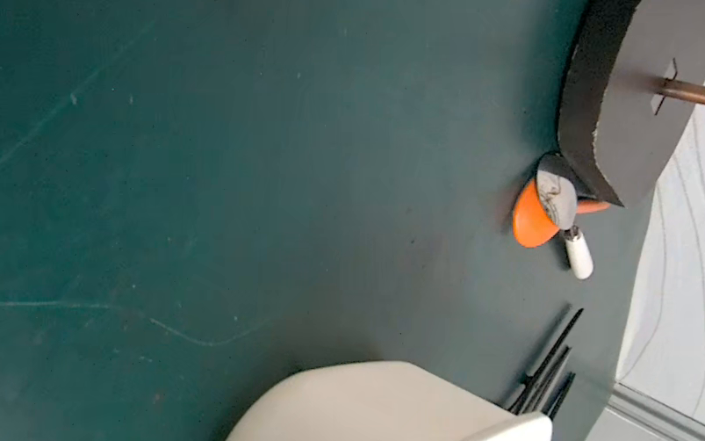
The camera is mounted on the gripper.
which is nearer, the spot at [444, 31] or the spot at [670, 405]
the spot at [444, 31]
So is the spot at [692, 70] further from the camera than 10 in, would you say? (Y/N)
Y
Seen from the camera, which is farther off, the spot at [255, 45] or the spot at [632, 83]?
the spot at [632, 83]
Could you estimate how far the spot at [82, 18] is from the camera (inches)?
4.2 in
